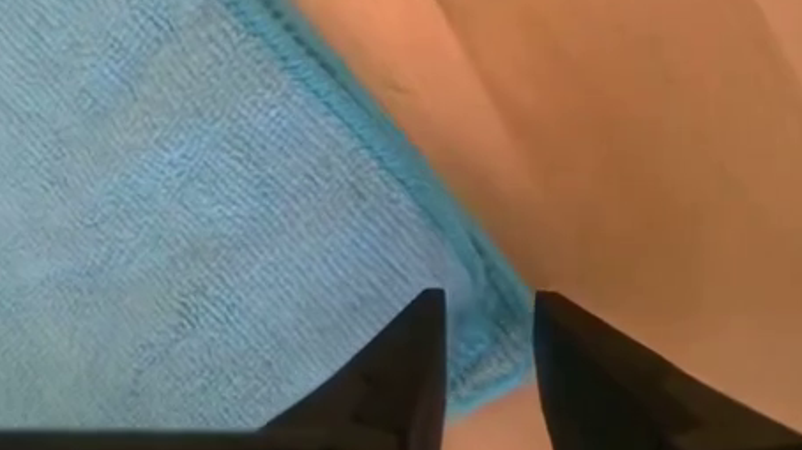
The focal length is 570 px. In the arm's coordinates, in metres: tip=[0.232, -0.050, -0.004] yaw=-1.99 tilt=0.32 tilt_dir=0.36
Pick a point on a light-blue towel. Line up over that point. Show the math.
Light-blue towel: pixel (166, 219)
Spot straight below the gripper: (494, 321)
Gap right in the image ≈ -0.074 m
Gap up in the image ≈ 0.019 m
Image right, in the arm's axes = (cos(yaw), sin(yaw)) = (cos(-1.99), sin(-1.99)) = (-0.407, -0.913)
Image up, in the arm's axes = (-sin(yaw), cos(yaw)) = (0.913, -0.407)
Move = gap right × image right + gap up × image up = -0.074 × (-0.407, -0.913) + 0.019 × (0.913, -0.407) = (0.047, 0.060) m
New position = tip + move = (0.232, -0.050) + (0.047, 0.060) = (0.279, 0.010) m
Distance to move = √(0.047² + 0.060²) = 0.076 m
Lined up to begin with (within 0.02 m)? 0.076 ≥ 0.02, so no
